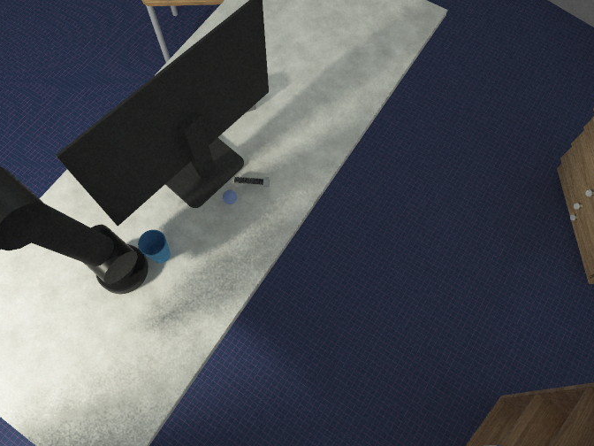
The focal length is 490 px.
Q: From the camera's point of view, is the bolt near 253,180 or the spot at 126,172 farther away? Reply in plain English.
A: The farther one is the bolt near 253,180.
Q: Distance between the spot at 194,23 and the cup near 154,245 please
Reply in plain English.
A: I'd say 5.7 feet.
Q: What's the camera's distance to the cup near 154,245? Reply in plain English.
A: Estimated at 4.5 feet.
Q: Which of the monitor near 176,122 and the spot at 0,96 is at the front, depth-wise? Reply in plain English.
A: The monitor near 176,122 is nearer the lens.
Q: Estimate the camera's range to the spot at 194,23. Reply in plain English.
A: Its depth is about 8.7 feet.
Q: Can you tell if the spot at 133,85 is closer to the camera than the spot at 138,280?
A: no
Q: Say the depth of the spot at 169,188. Reply in plain English.
A: Estimated at 4.8 feet.
Q: Could you estimate how far the spot at 316,307 is from the camera? Reply in plain English.
A: About 6.8 feet.
